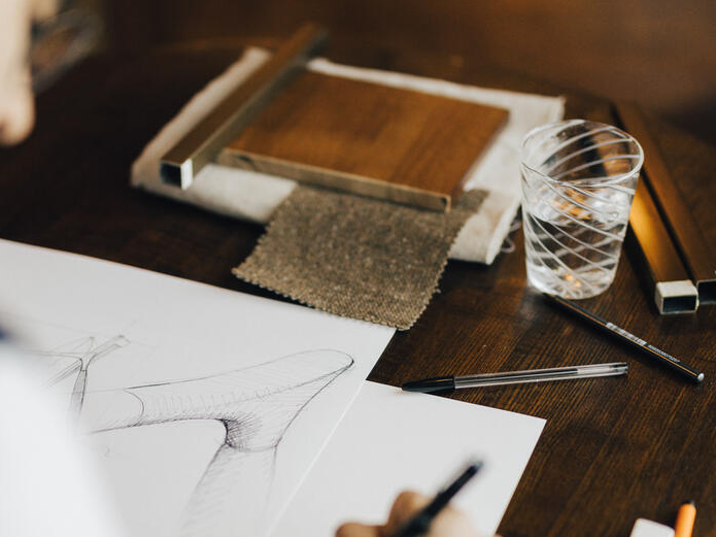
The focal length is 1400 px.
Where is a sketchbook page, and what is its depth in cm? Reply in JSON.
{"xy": [173, 397], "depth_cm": 85.0}
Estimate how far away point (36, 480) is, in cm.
60.4
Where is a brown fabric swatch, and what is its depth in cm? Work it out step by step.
Location: (356, 254)
Edge pixels: (233, 270), (449, 247)
Apparent size = sqrt((449 - 233)^2 + (270 - 247)^2) = 217 px
Actual size: about 14.8 cm
Distance from the camera = focal length * actual size / apparent size = 1400 * 14.8 / 217 = 95.5 cm
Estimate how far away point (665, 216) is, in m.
0.97
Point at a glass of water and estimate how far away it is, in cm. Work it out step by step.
Location: (576, 203)
Edge pixels: (566, 296), (584, 121)
Apparent size = sqrt((584 - 566)^2 + (296 - 121)^2) = 176 px
Actual size: about 11.6 cm
Distance from the camera = focal length * actual size / apparent size = 1400 * 11.6 / 176 = 92.3 cm
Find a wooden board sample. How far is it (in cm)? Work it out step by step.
Location: (368, 139)
Edge pixels: (224, 149), (485, 145)
Apparent size = sqrt((485 - 224)^2 + (149 - 145)^2) = 261 px
Actual size: about 19.1 cm
Distance from the camera = focal length * actual size / apparent size = 1400 * 19.1 / 261 = 102.5 cm
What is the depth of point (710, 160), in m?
1.06
